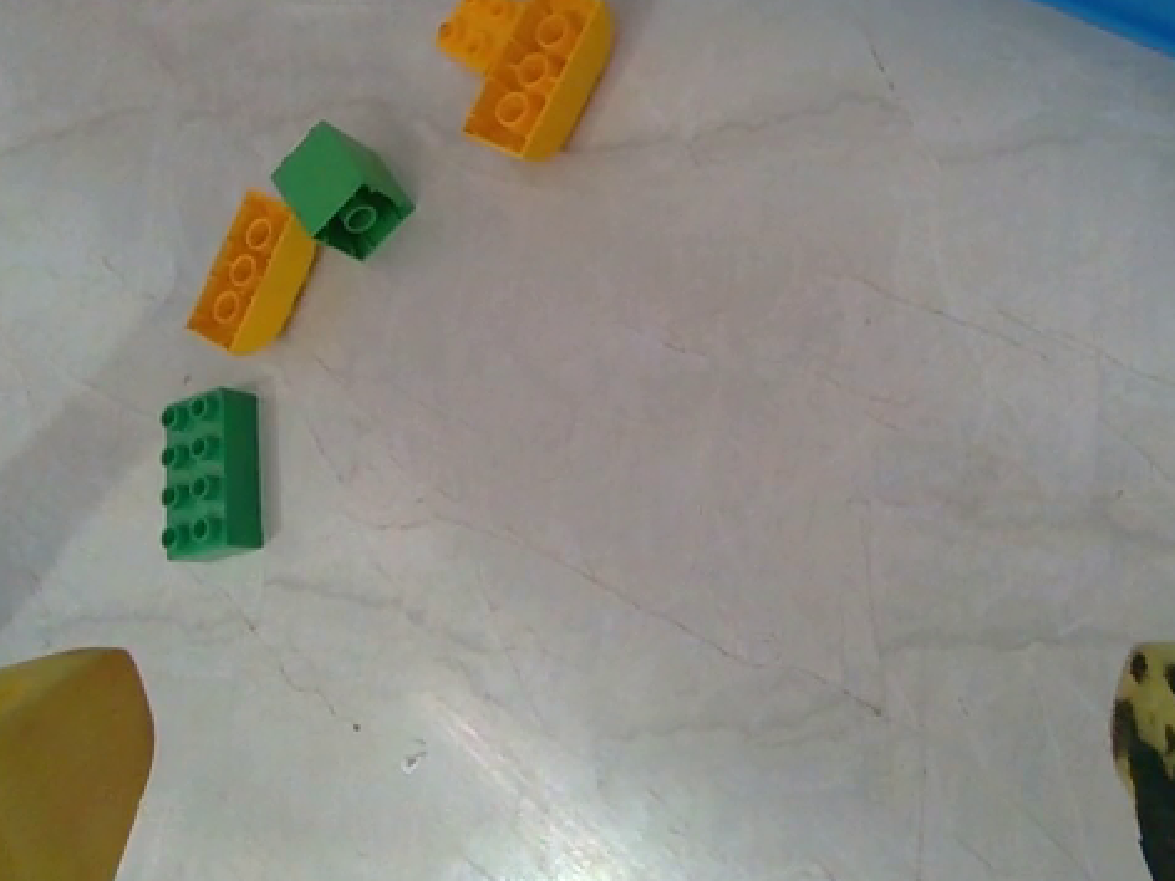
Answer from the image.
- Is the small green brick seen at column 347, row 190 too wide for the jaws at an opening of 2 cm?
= Yes.
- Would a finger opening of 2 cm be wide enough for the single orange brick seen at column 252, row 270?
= No.
